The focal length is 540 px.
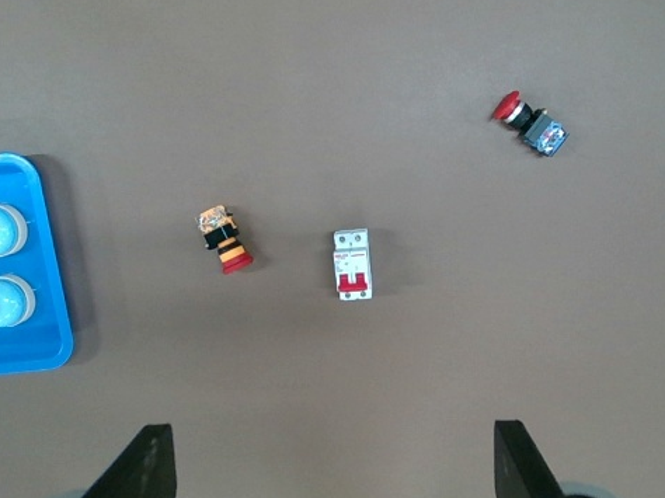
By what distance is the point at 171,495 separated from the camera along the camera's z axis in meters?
0.15

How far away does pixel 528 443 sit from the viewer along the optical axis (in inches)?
5.13

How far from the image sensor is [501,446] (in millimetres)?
139

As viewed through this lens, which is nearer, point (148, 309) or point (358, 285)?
point (358, 285)

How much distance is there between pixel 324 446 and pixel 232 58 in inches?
19.33

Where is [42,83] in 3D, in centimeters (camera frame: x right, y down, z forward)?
(-34.0, -19.5, 65.4)

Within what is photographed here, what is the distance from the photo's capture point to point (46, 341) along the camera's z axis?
0.71m

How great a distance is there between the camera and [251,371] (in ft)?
2.28

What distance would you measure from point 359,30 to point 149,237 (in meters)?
0.35

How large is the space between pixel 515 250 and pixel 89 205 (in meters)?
0.52

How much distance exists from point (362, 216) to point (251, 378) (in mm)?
249

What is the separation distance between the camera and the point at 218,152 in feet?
2.12

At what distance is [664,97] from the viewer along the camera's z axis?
1.902 ft

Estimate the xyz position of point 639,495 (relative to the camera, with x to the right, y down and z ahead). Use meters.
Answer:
(0.393, 0.317, 0.673)

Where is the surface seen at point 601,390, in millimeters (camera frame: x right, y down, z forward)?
(333, 176, 652)

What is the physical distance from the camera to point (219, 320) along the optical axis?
68.6 centimetres

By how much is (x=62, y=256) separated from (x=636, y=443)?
2.474ft

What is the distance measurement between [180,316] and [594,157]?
0.53m

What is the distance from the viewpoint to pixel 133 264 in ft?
2.25

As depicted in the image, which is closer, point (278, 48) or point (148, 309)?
point (278, 48)

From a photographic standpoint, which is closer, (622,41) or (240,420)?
(622,41)
